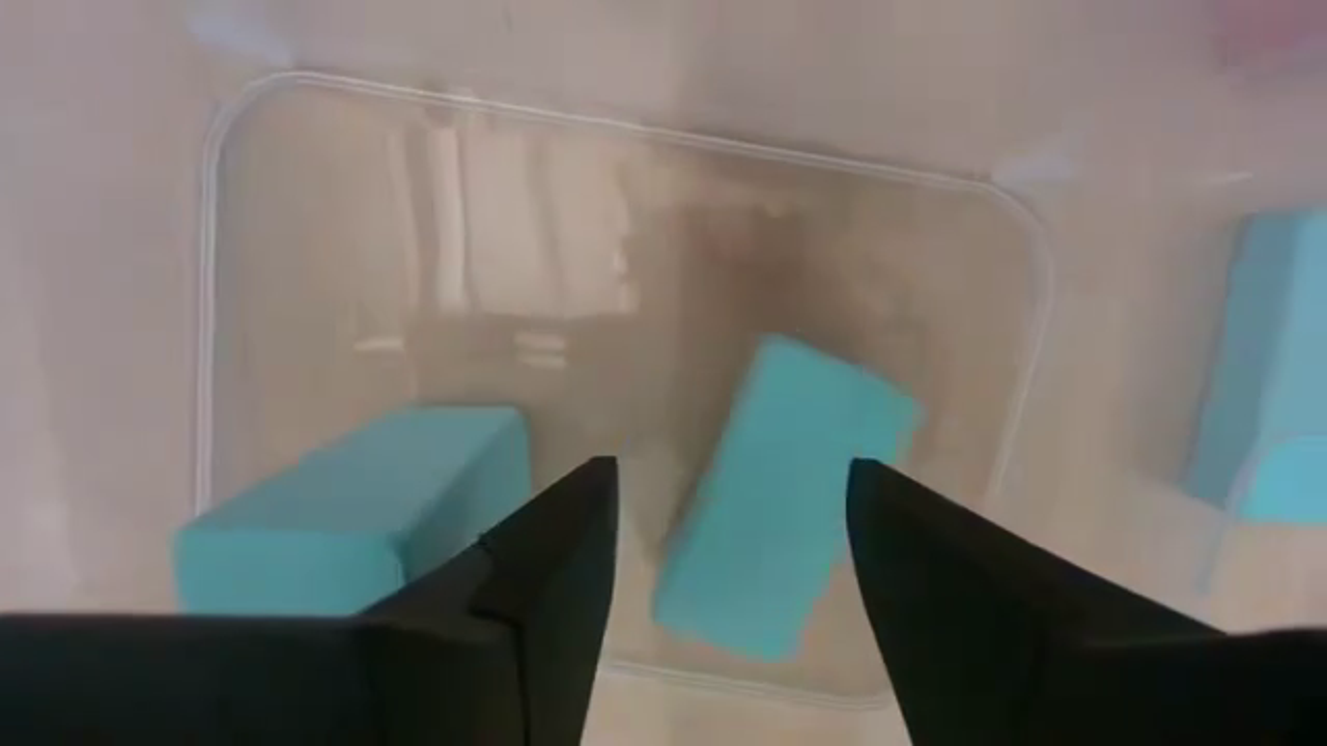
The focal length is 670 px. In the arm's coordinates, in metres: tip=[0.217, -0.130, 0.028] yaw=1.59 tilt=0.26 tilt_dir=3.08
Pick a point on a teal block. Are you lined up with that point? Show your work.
Teal block: at (757, 550)
Spot straight below the gripper: (719, 466)
Gap right in the picture ≈ 0.008 m
Gap up in the picture ≈ -0.017 m
Picture right, in the arm's axes = (cos(yaw), sin(yaw)) = (cos(1.59), sin(1.59)) = (-0.019, 1.000)
Picture up, in the arm's axes = (-sin(yaw), cos(yaw)) = (-1.000, -0.019)
Move = gap right * picture right + gap up * picture up = 0.008 * (-0.019, 1.000) + (-0.017) * (-1.000, -0.019) = (0.017, 0.008) m
Target = tip + move = (0.217, -0.130) + (0.017, 0.008) = (0.234, -0.122) m
Distance to move = sqrt(0.017^2 + 0.008^2) = 0.019 m
Lined up (within 0.02 m)? 0.019 < 0.02, so yes
